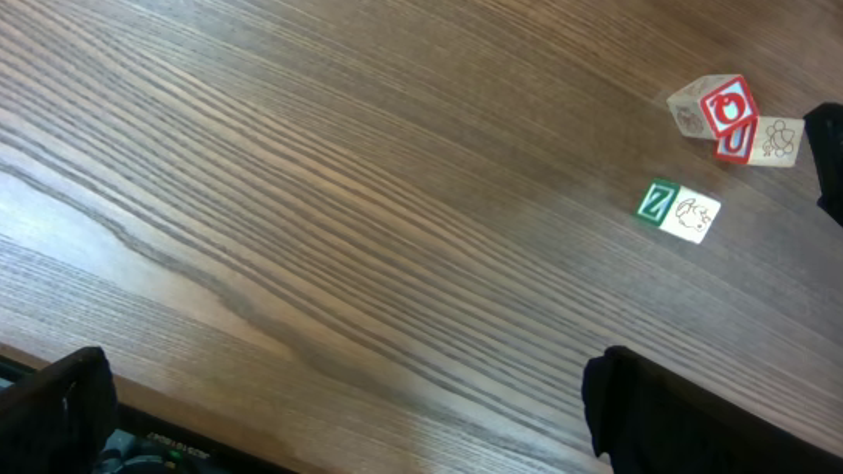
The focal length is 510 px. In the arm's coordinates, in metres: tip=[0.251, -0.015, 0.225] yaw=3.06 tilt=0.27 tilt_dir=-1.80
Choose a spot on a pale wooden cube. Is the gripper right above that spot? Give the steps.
Pale wooden cube: at (677, 209)
Going straight down, the gripper lands at: (342, 179)
Gap right in the picture ≈ 0.210 m
Gap up in the picture ≈ -0.014 m
Picture right, in the arm's axes = (cos(yaw), sin(yaw)) = (cos(3.06), sin(3.06)) = (-0.997, 0.082)
Picture up, in the arm's axes = (-sin(yaw), cos(yaw)) = (-0.082, -0.997)
Move = gap right · picture right + gap up · picture up = 0.210 · (-0.997, 0.082) + (-0.014) · (-0.082, -0.997) = (-0.208, 0.031) m
Goal = tip + move = (0.251, -0.015) + (-0.208, 0.031) = (0.043, 0.016) m
Distance to move = √((-0.208)² + 0.031²) = 0.210 m
Lined up (within 0.02 m)? 0.210 ≥ 0.02, so no
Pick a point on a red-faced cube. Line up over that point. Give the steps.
Red-faced cube: at (713, 107)
Going straight down, the gripper lands at: (342, 179)
Gap right in the picture ≈ 0.224 m
Gap up in the picture ≈ 0.049 m
Picture right, in the arm's axes = (cos(yaw), sin(yaw)) = (cos(3.06), sin(3.06)) = (-0.997, 0.082)
Picture up, in the arm's axes = (-sin(yaw), cos(yaw)) = (-0.082, -0.997)
Move = gap right · picture right + gap up · picture up = 0.224 · (-0.997, 0.082) + 0.049 · (-0.082, -0.997) = (-0.227, -0.030) m
Goal = tip + move = (0.251, -0.015) + (-0.227, -0.030) = (0.024, -0.045) m
Distance to move = √((-0.227)² + (-0.030)²) = 0.229 m
Lined up to begin with (within 0.02 m)? 0.229 ≥ 0.02, so no
